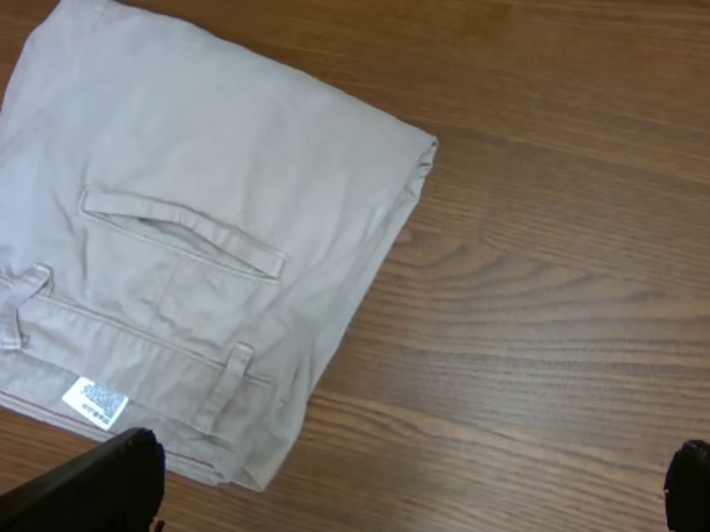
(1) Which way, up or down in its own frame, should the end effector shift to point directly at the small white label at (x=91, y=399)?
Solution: down
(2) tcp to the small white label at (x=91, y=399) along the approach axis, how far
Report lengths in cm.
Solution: 18.5
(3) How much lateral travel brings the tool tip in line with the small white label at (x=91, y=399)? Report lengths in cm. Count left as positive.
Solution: 20.0
